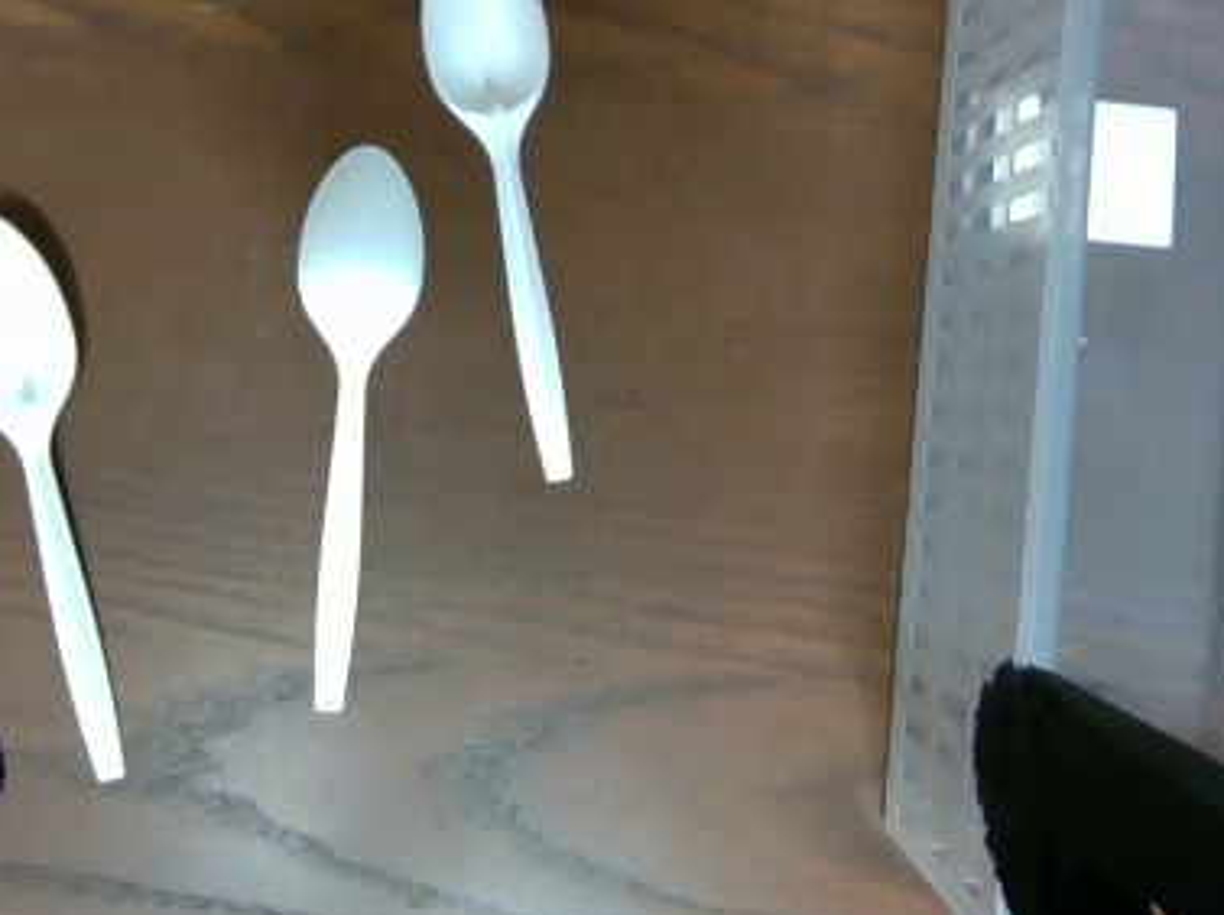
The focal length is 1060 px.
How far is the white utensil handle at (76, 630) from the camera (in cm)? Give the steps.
Physical span ≈ 9.8 cm
Endpoints: (40, 453), (108, 780)
Span in the image = √((108 - 40)² + (780 - 453)²) = 334 px
Distance from the camera = focal length × physical span / span in the image = 1060 × 9.8 / 334 = 31.1 cm
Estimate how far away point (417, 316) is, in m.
0.32
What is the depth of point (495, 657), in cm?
31.8
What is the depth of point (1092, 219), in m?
0.33
